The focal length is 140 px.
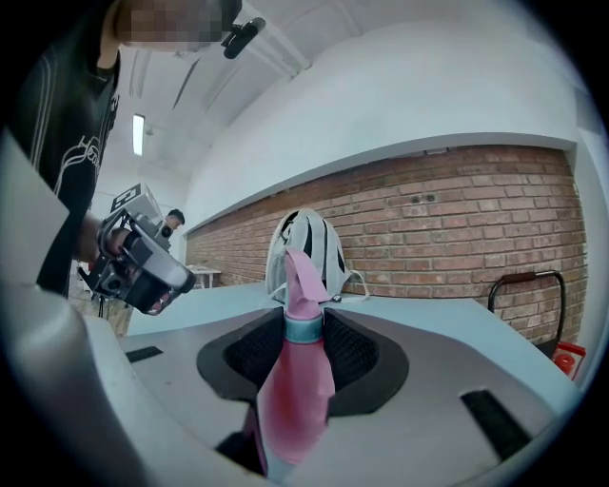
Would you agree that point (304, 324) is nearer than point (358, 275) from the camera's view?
Yes

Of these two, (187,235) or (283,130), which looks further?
(187,235)

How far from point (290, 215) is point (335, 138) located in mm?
518

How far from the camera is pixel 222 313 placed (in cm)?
42.9

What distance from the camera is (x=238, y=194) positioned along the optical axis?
124.8 cm

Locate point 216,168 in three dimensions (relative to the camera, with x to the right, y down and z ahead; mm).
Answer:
(-1327, -1080, 1822)

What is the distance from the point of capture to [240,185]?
1.25 meters

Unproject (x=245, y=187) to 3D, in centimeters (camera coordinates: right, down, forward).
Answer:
(-52.3, -46.9, 117.5)

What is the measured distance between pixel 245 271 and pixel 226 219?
77.2cm

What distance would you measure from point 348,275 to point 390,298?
0.737 ft

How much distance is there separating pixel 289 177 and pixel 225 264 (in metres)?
1.29

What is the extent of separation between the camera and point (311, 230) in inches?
21.18

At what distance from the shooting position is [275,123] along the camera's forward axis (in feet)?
3.48

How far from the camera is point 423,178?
542 millimetres

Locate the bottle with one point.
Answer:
(297, 389)

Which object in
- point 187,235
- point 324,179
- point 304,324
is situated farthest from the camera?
point 187,235

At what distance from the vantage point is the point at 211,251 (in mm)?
1867

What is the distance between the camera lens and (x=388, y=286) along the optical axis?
602 millimetres
